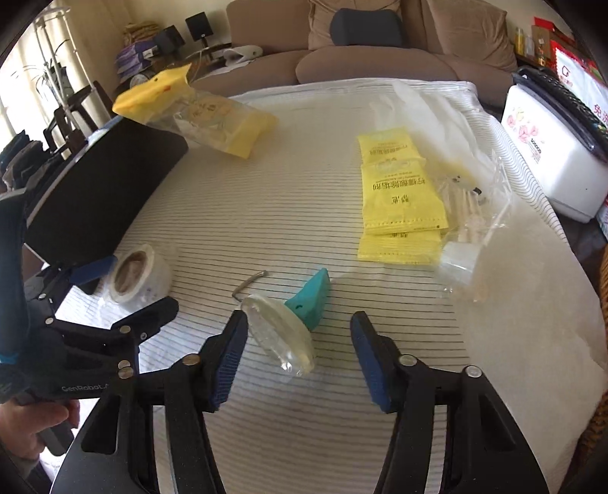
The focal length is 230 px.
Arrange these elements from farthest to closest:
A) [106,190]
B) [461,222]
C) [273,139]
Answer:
[273,139]
[106,190]
[461,222]

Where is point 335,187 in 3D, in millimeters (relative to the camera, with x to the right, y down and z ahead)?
(33, -59, 206)

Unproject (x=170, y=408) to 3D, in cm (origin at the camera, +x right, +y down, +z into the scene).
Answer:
(-3.8, 4.6, 5.0)

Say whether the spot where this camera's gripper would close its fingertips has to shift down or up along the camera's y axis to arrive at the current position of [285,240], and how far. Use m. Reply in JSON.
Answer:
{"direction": "up", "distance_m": 0.046}

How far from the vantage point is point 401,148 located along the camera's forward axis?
0.639 ft

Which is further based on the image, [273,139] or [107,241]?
[273,139]

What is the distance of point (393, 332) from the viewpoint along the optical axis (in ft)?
0.417

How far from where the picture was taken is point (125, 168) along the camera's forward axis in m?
0.224

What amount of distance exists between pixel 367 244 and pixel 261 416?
5.24 inches

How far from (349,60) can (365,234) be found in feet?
2.887

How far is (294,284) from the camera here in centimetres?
15.9

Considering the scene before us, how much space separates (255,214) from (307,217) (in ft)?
0.158

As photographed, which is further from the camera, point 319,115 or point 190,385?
point 319,115

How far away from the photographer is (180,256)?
0.646 ft

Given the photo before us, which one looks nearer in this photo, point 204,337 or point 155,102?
point 204,337

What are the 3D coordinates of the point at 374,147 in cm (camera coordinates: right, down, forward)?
(7.6, -10.5, 21.0)

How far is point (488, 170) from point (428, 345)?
0.196 meters

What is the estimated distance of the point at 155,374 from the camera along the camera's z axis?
0.222ft

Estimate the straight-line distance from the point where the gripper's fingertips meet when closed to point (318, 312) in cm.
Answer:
1.1

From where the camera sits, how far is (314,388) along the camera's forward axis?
0.118 metres

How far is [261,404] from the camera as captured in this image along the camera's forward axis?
0.383 feet

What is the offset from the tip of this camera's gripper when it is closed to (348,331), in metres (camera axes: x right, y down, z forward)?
(0.029, 0.012, 0.005)

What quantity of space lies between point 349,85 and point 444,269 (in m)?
0.385

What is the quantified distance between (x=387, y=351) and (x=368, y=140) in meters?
0.212

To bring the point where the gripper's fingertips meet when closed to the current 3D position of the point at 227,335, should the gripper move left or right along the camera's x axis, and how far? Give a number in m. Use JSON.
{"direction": "left", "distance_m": 0.032}

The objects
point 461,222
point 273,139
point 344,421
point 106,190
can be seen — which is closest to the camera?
point 344,421

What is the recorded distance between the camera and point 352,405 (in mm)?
108
